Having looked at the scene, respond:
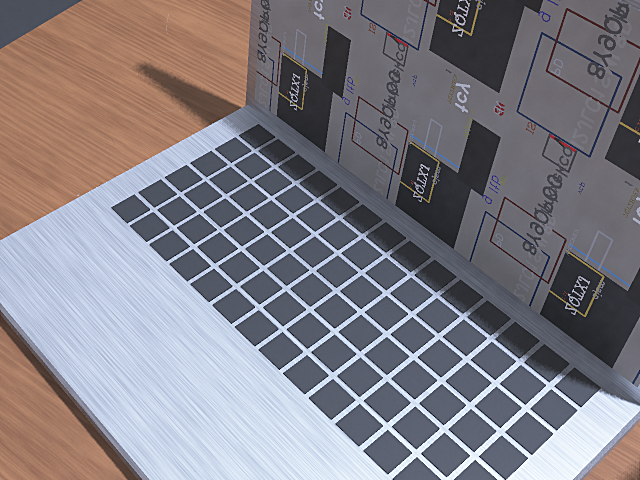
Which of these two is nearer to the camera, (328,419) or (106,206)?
(328,419)

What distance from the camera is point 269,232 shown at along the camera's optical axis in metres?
0.50

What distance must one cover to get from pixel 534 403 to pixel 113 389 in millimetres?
205

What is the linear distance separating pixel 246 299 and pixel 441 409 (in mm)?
118

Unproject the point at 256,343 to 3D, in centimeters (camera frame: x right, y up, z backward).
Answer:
(-3.2, -5.3, -44.9)

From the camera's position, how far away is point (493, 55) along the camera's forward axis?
40.6cm

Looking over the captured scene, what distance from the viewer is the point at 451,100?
0.44m

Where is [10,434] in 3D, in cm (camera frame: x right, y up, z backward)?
(-15.0, -9.4, -42.6)

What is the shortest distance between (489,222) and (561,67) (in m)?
0.10

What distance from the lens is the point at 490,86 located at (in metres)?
0.41

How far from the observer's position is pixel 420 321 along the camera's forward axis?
46.1 centimetres

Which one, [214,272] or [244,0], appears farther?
[244,0]

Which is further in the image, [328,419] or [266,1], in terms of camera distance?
[266,1]

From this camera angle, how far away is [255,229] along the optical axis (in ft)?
1.64

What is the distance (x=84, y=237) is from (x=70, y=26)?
225 millimetres

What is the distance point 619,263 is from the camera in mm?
403

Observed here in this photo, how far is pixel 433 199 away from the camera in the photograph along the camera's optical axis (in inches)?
18.85
